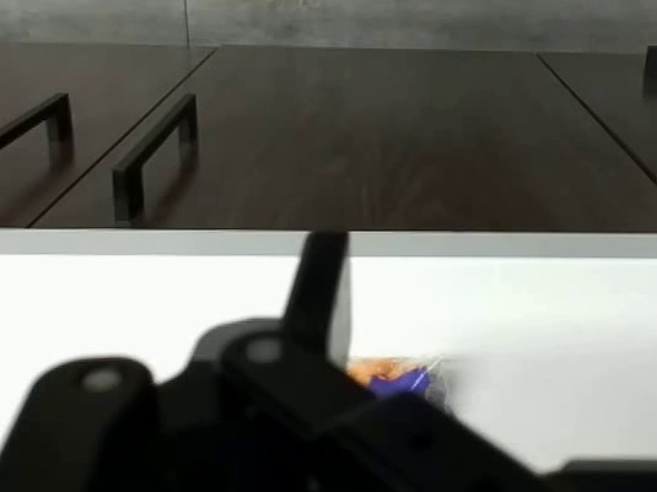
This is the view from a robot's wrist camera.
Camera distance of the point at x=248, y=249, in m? 0.501 m.
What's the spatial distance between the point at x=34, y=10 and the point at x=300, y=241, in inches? 36.5 in.
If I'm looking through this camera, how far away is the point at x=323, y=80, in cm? 101.3 cm.
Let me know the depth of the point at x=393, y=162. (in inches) 27.8 in.
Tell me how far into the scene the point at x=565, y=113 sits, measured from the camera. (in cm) 86.1 cm.
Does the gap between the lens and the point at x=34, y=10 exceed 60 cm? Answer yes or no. Yes.
